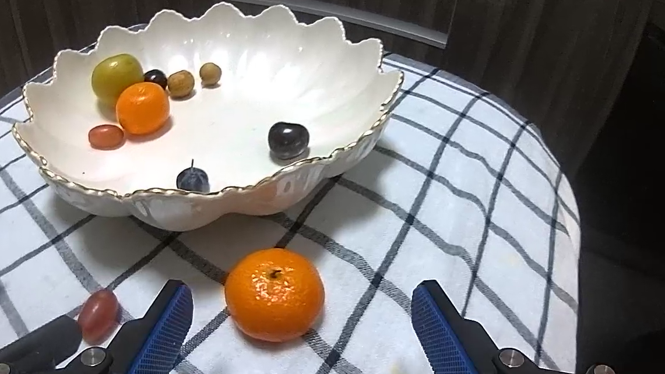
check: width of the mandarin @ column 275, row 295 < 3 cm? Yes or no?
No
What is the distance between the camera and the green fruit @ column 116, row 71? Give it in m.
0.259
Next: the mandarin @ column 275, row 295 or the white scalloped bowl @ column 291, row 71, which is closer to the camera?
mandarin
